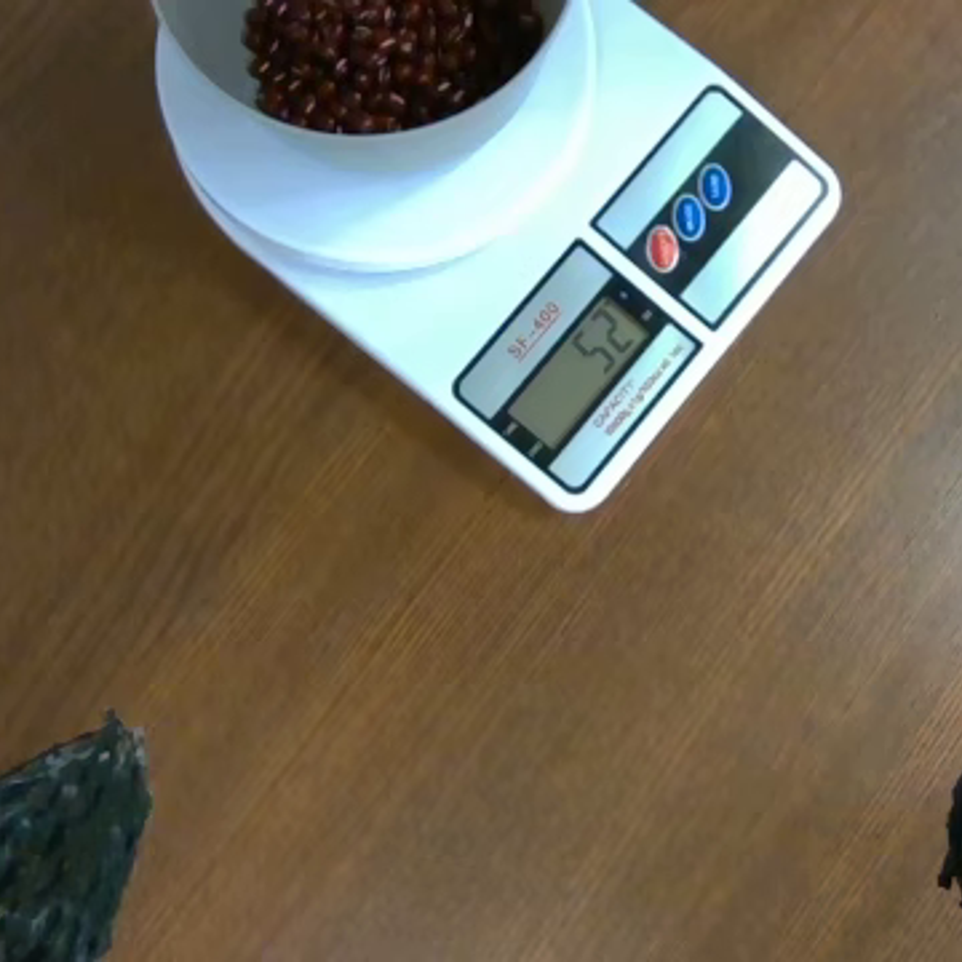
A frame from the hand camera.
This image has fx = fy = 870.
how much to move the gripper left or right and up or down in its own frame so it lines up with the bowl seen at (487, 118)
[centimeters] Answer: Left 2 centimeters / up 6 centimeters.
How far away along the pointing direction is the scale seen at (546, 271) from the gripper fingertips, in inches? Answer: Approximately 9 inches.
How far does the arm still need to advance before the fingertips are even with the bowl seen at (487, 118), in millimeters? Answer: Approximately 190 millimeters.
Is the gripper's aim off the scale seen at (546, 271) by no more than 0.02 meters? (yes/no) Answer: Yes.
